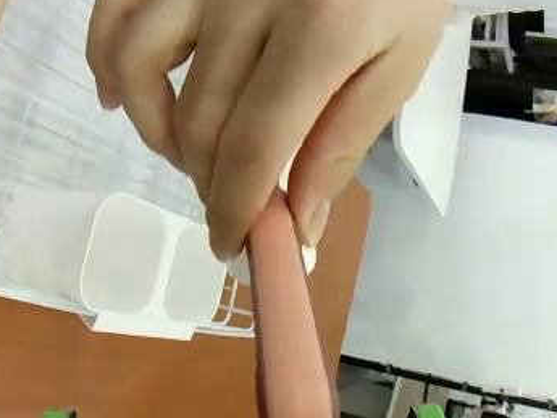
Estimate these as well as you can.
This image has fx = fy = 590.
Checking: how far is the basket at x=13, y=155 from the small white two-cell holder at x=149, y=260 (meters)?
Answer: Around 0.154 meters
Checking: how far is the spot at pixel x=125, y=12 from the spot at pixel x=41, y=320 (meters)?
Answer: Around 0.354 meters
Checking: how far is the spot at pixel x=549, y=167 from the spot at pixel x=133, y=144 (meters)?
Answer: Around 1.417 meters
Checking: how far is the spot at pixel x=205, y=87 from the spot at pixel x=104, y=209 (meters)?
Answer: Around 0.169 meters
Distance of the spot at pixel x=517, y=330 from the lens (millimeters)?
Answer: Around 1540 millimeters
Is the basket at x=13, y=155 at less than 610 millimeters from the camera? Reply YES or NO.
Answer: YES
